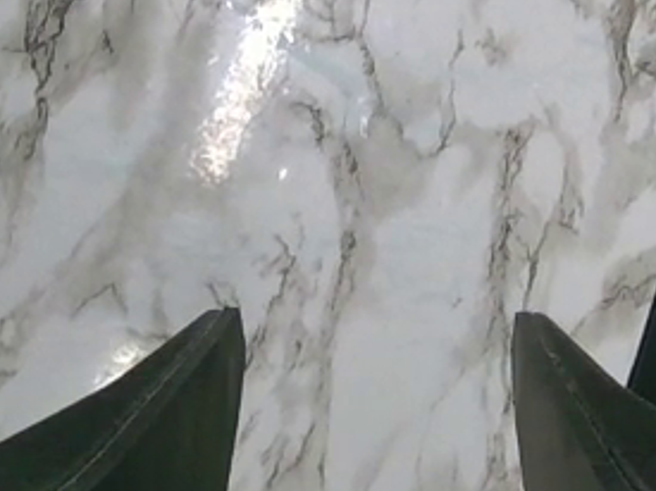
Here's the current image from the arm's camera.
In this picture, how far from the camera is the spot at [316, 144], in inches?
14.4 in.
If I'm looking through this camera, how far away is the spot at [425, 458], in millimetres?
393 mm.
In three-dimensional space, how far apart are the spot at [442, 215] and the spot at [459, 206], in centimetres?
1.0 cm.
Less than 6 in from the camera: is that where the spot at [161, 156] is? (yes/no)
No.
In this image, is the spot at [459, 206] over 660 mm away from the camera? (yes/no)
No.
